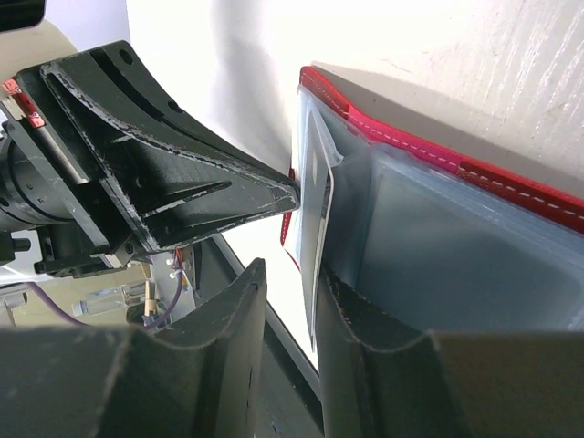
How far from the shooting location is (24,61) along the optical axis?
6.43 inches

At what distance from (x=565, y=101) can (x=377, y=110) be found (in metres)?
0.06

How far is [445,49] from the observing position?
10.5 cm

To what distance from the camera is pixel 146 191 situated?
185 millimetres

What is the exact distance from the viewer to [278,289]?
0.24m

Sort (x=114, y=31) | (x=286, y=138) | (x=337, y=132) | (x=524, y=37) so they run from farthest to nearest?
(x=114, y=31)
(x=286, y=138)
(x=337, y=132)
(x=524, y=37)

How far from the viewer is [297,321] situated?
22.9 centimetres

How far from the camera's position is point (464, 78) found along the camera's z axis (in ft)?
0.33

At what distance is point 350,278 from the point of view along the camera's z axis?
5.85 inches

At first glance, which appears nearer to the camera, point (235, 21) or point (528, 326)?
point (528, 326)

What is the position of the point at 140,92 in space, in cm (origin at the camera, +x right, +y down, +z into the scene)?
(-7.4, -6.4, 17.3)

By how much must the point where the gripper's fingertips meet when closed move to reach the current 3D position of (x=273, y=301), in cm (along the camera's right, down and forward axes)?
(-1.3, 3.8, 10.6)

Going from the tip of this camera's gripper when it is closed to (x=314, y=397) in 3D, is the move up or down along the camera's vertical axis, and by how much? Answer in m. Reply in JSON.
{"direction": "down", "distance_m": 0.099}

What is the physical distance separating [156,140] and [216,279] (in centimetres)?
22.3

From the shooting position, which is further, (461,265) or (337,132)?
(337,132)

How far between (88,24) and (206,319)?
0.67 m

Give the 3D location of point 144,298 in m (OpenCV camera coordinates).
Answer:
(-0.361, 0.183, 0.862)

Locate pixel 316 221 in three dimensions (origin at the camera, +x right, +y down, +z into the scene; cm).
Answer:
(1.0, -0.1, 14.9)

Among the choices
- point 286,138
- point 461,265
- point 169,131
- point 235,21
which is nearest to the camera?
point 461,265

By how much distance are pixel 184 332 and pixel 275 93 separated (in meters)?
0.16

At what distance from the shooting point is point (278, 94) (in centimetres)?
19.3

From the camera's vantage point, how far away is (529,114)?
0.09 metres

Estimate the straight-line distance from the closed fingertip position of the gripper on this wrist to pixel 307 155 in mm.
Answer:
51

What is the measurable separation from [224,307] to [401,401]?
0.06m

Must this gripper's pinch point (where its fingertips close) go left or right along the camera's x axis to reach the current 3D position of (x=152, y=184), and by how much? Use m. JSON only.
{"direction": "left", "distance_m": 0.072}

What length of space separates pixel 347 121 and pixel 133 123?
0.10 meters

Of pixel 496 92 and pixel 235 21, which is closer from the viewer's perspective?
pixel 496 92
